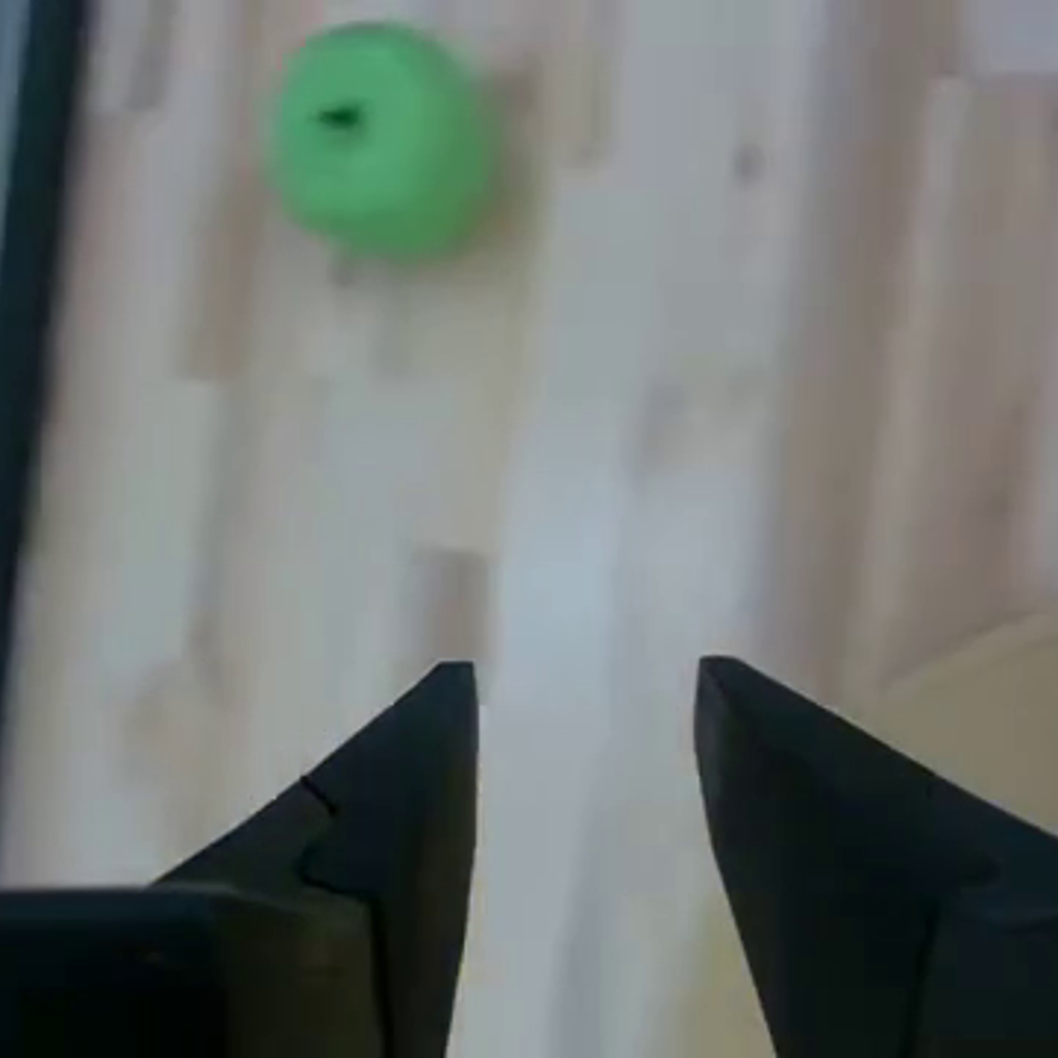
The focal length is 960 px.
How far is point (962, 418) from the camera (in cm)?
30.9
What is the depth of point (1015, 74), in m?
0.306
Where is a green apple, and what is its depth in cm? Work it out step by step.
Position in the image: (380, 151)
Edges: (271, 139), (495, 139)
Apparent size = 495 - 271 = 224 px
Physical size: about 7.6 cm
Distance = focal length * physical size / apparent size = 960 * 7.6 / 224 = 32.6 cm
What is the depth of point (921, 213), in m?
0.315
